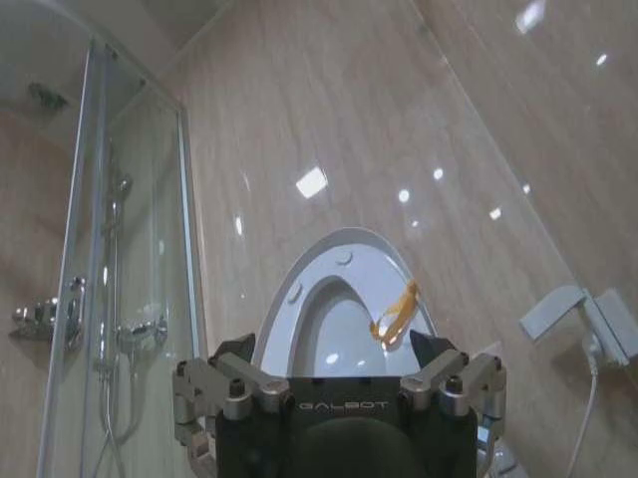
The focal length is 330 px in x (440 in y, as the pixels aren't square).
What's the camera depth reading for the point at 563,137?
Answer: 428 mm.
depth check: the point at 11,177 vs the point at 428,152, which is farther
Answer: The point at 11,177.
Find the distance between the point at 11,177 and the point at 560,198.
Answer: 2206 mm.
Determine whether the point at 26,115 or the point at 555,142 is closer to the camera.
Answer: The point at 555,142.
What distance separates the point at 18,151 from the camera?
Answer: 1662 mm.
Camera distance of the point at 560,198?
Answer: 507 mm.
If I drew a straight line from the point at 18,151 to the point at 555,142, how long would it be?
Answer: 2264 mm.
